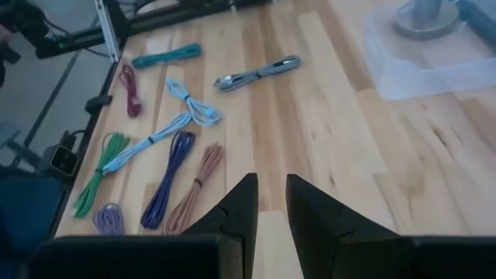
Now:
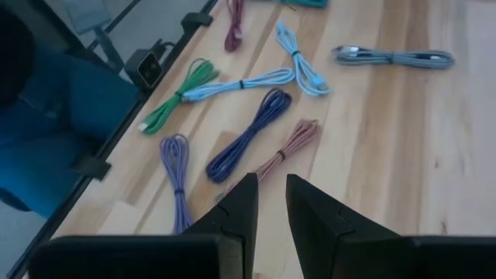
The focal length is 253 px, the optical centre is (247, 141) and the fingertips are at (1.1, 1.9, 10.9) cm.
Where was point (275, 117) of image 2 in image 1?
[186, 154]
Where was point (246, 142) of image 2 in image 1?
[167, 184]
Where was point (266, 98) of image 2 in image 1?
[173, 142]
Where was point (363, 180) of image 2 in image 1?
[267, 172]
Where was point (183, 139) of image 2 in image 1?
[114, 207]
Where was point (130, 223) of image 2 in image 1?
out of view
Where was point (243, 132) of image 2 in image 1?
[163, 177]
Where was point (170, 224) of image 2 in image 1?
out of view
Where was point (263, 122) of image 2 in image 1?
[177, 162]
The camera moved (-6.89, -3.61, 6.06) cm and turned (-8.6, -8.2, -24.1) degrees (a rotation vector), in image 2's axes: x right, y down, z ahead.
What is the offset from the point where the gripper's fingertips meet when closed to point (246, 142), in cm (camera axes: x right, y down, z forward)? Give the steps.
Same point in image 1: (167, 184)
Lens distortion: small
With the camera's turn undone = (167, 184) rotated by (8.6, 8.2, 24.1) degrees = (202, 118)
Shift in x = 202 - 246 = -44 px
Pixels from centre = 202 - 247 = -45 px
Depth = (focal length · move right - pixels from centre · move ahead) / shift = (253 · (-6.89) - (-45) · 6.06) / (-44) = (-1743.17 - (-272.7)) / (-44) = -1470.47 / (-44) = 33.4 cm
Right of the camera = (x - centre x) · depth / focal length = (246 - 247) · 33.4 / 253 = -0.1 cm
Down from the camera = (y - centre y) · depth / focal length = (142 - 141) · 33.4 / 253 = 0.1 cm
Offset = (right, down, depth) - fingertips = (-0.1, 0.1, 33.4) - (1.1, 1.9, 10.9) = (-1.2, -1.8, 22.5) cm
Between the fingers? no
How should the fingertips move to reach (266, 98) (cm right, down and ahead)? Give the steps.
Same point in image 1: (173, 142)
Lens distortion: small
With the camera's turn undone = (173, 142) rotated by (8.6, 8.2, 24.1) degrees = (223, 83)
Shift in x = 223 - 266 = -43 px
Pixels from centre = 223 - 247 = -24 px
Depth = (focal length · move right - pixels from centre · move ahead) / shift = (253 · (-6.89) - (-24) · 6.06) / (-43) = (-1743.17 - (-145.44)) / (-43) = -1597.73 / (-43) = 37.2 cm
Right of the camera = (x - centre x) · depth / focal length = (266 - 247) · 37.2 / 253 = 2.8 cm
Down from the camera = (y - centre y) · depth / focal length = (98 - 141) · 37.2 / 253 = -6.3 cm
Offset = (right, down, depth) - fingertips = (2.8, -6.3, 37.2) - (1.1, 1.9, 10.9) = (1.7, -8.2, 26.3) cm
Between the fingers? no
